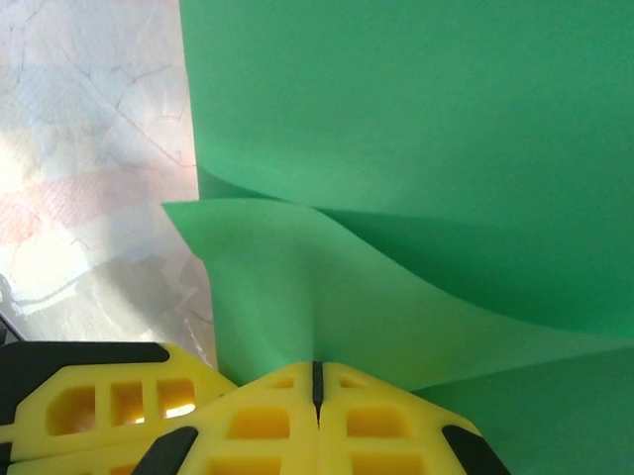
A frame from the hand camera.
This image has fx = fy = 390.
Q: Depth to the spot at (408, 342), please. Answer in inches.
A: About 3in
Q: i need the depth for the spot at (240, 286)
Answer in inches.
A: About 4in
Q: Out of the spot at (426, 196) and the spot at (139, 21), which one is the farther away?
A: The spot at (139, 21)
